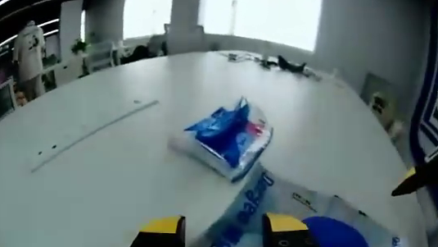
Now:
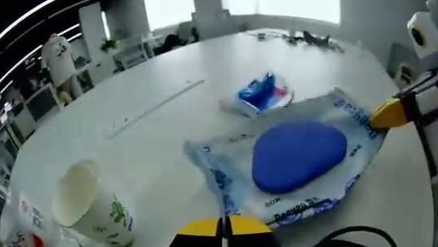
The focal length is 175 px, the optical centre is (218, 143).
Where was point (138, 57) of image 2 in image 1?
[105, 64]
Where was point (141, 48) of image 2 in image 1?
[109, 55]
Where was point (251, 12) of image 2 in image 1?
[225, 33]
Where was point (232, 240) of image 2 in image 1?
on the gripper
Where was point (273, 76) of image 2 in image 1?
[247, 106]
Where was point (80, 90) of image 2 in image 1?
[43, 91]
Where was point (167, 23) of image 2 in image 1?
[140, 34]
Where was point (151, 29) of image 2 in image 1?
[124, 38]
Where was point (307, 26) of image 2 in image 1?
[281, 51]
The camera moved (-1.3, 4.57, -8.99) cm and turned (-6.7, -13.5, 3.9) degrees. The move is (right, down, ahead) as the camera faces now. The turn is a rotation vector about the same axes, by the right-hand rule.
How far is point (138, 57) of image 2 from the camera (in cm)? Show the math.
In image 1: (105, 64)
Lens distortion: too large to triangulate
Estimated depth ≈ 261.8 cm
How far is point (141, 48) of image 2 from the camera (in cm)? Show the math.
In image 1: (109, 55)
Lens distortion: too large to triangulate
Estimated depth ≈ 258.4 cm
